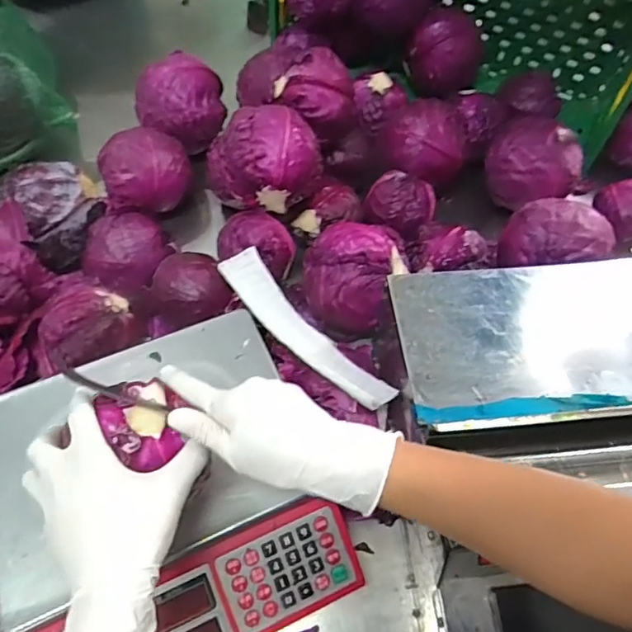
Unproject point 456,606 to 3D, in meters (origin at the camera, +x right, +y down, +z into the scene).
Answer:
(0.121, 0.250, 0.455)

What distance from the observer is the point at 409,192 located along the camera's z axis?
729 millimetres

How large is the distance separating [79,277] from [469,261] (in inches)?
19.93

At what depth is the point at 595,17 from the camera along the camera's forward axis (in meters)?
0.865

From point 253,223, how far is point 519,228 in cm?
34.6

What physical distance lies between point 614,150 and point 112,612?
0.921 m

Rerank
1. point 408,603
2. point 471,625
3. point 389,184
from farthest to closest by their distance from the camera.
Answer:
point 389,184 → point 408,603 → point 471,625

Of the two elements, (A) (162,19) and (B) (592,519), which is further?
(A) (162,19)

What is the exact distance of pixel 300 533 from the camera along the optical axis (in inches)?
20.03

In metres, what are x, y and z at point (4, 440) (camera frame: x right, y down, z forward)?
(-0.303, 0.121, 0.513)

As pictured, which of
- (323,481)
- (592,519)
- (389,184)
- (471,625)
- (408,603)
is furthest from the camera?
(389,184)

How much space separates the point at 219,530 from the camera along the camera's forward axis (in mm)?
497

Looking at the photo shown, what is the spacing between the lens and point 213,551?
19.33 inches

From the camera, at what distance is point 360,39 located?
96.2 cm

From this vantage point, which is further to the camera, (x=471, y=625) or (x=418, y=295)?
(x=418, y=295)

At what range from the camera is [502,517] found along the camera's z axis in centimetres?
32.6

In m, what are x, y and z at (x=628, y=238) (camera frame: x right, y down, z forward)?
(0.433, -0.108, 0.732)

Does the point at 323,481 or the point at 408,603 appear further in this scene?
the point at 408,603

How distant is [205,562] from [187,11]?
112.8 centimetres

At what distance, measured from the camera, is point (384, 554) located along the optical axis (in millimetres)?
569

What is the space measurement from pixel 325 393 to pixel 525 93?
0.654m

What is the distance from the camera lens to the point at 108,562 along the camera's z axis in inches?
12.57

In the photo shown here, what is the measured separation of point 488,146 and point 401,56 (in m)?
0.276
